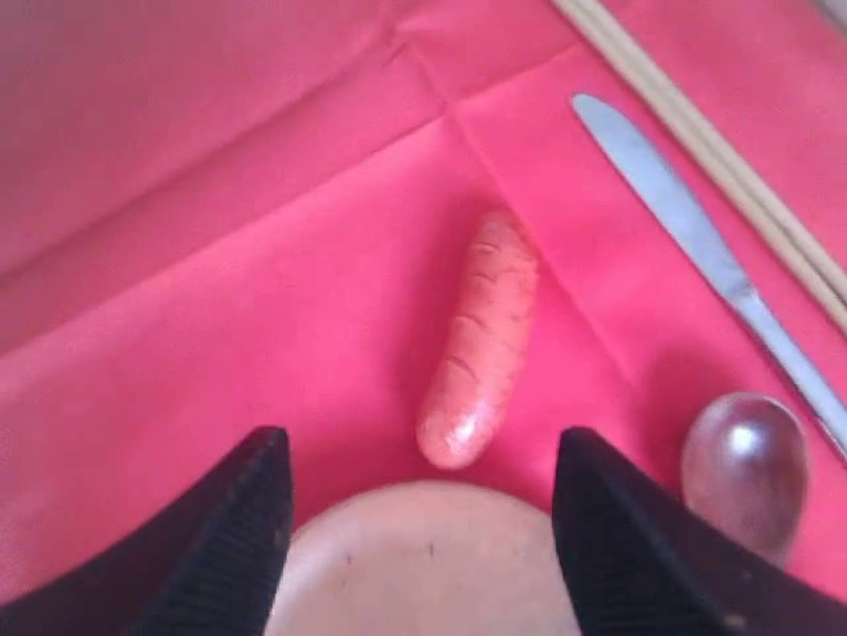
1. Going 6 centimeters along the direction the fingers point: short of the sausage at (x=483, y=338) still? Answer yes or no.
yes
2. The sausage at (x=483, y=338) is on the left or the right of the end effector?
right
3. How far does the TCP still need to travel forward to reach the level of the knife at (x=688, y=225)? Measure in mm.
about 139 millimeters
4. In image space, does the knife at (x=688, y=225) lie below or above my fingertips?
above
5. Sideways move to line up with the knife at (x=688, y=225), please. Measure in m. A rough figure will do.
0.10 meters to the right
